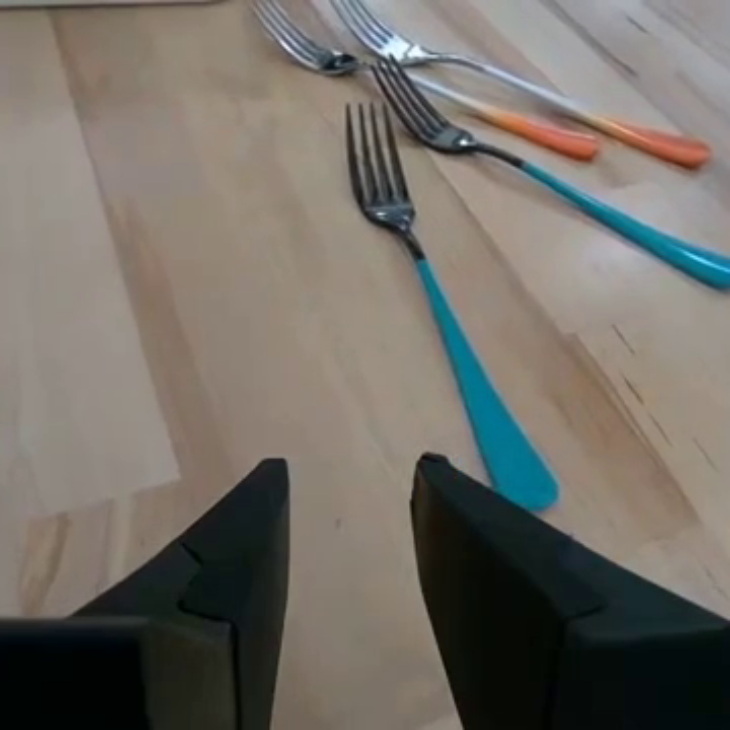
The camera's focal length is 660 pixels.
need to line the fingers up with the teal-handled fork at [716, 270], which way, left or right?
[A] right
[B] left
[A] right
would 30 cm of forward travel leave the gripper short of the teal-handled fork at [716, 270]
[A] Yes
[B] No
[B] No
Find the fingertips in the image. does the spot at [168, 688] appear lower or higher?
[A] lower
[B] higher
[A] lower
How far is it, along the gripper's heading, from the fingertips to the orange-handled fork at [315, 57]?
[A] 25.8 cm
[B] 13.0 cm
[A] 25.8 cm
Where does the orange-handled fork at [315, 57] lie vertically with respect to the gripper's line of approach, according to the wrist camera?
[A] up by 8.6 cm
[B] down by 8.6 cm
[A] up by 8.6 cm
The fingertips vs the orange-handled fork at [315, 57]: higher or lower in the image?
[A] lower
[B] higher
[A] lower
